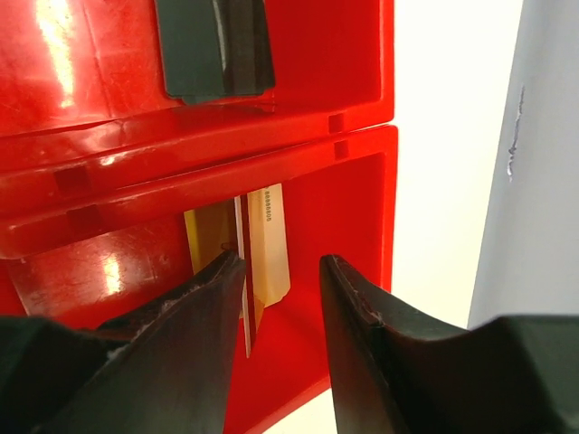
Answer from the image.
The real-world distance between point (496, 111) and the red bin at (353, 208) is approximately 26.4 cm.
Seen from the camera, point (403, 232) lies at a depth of 30.7 cm.
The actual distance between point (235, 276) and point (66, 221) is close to 6.0 cm.
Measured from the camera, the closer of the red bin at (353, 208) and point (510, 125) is the red bin at (353, 208).
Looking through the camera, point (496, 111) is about 34.8 cm away.
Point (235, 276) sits 13.0 cm from the camera.
